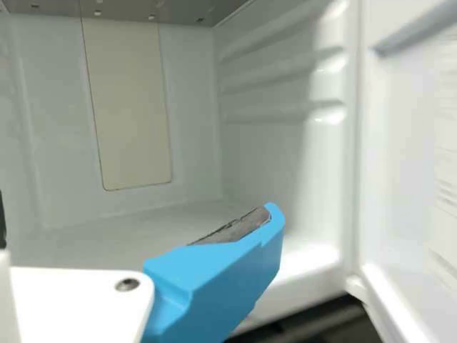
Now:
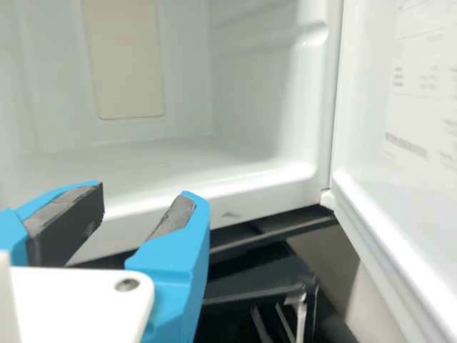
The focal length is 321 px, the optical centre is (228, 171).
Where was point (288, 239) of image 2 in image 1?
[315, 339]
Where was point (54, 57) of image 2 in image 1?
[59, 131]
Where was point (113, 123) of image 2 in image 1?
[118, 193]
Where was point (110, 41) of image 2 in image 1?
[116, 111]
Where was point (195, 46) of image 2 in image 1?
[202, 110]
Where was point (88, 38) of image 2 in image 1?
[95, 110]
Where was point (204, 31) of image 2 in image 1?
[212, 95]
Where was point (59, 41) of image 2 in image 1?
[65, 115]
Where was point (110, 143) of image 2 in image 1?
[115, 214]
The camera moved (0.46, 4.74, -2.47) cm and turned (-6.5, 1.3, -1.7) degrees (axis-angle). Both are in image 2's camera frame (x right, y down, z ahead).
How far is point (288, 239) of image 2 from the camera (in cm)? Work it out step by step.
In image 1: (315, 339)
Lens distortion: small
Without the rotation = (315, 339) rotated by (6.5, -1.3, 1.7) degrees = (299, 296)
Parallax in y = 296 - 239 = 57 px
Pixels from centre = 296 - 171 = 125 px
Depth = (focal length * move down - pixels from centre * move ahead) / parallax = (321 * 4.74 - 125 * (-2.47)) / 57 = (1521.54 - (-308.75)) / 57 = 1830.29 / 57 = 32.1 cm
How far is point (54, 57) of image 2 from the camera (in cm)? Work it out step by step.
In image 1: (59, 131)
Lens distortion: small
Without the rotation = (59, 131) rotated by (6.5, -1.3, 1.7) degrees = (48, 87)
Parallax in y = 87 - 57 = 30 px
Pixels from centre = 87 - 171 = -84 px
Depth = (focal length * move down - pixels from centre * move ahead) / parallax = (321 * 4.74 - (-84) * (-2.47)) / 30 = (1521.54 - 207.48) / 30 = 1314.06 / 30 = 43.8 cm
